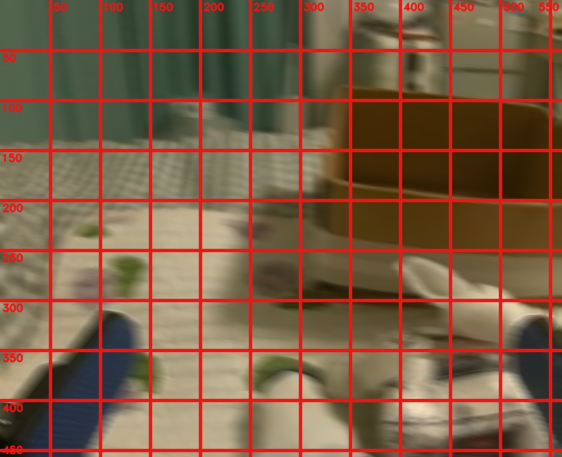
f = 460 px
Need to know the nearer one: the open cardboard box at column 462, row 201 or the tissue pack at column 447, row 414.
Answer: The tissue pack is in front.
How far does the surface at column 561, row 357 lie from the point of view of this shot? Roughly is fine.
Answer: Around 80 mm.
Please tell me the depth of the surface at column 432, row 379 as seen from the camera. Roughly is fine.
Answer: I'd estimate 240 mm.
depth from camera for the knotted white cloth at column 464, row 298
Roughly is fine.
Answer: Looks like 250 mm.
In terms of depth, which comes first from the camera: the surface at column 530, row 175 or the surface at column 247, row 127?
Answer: The surface at column 530, row 175, it seems.
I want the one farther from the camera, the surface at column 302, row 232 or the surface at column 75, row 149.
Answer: The surface at column 75, row 149, I'd say.
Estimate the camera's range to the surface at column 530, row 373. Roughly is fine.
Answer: Roughly 92 mm from the viewpoint.
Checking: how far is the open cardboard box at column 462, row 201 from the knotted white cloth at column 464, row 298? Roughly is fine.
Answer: Best guess: 64 mm.
